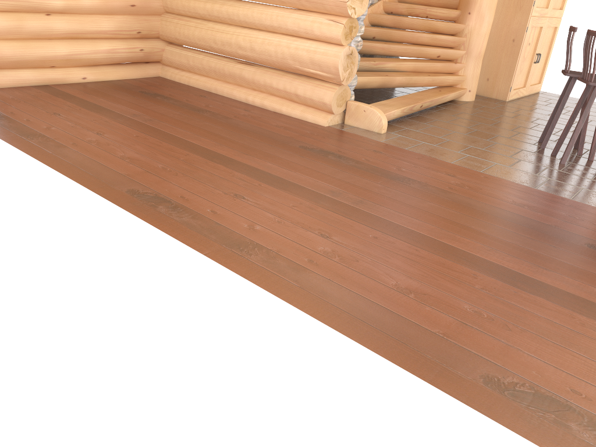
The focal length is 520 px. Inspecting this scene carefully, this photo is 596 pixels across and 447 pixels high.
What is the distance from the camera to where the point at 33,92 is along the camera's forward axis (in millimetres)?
5964

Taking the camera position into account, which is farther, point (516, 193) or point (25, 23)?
point (25, 23)

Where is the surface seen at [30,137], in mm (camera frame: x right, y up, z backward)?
(-2343, 752, -4522)

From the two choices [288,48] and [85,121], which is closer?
[85,121]

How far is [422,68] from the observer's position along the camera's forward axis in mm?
7612

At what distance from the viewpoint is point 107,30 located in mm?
6714

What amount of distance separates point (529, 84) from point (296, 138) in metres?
5.87

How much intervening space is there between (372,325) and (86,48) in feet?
18.9

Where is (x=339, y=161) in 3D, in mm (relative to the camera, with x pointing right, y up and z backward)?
(381, 575, -4787)

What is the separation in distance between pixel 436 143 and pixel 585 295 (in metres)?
3.01

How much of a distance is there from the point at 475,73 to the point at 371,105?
10.1 ft

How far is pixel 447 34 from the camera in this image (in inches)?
314

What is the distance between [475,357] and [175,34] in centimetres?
626

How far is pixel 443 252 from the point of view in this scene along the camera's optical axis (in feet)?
10.9

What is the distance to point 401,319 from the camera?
259cm

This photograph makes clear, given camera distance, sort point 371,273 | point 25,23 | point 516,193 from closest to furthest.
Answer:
point 371,273 → point 516,193 → point 25,23

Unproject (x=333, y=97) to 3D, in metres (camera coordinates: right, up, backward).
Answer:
(0.39, 1.41, -5.76)

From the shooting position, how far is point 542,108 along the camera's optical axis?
327 inches

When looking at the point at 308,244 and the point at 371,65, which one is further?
the point at 371,65

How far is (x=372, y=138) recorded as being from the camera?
564 centimetres

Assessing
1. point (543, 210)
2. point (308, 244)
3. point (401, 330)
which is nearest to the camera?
point (401, 330)

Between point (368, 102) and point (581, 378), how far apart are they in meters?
5.58

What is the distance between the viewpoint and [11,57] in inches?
233
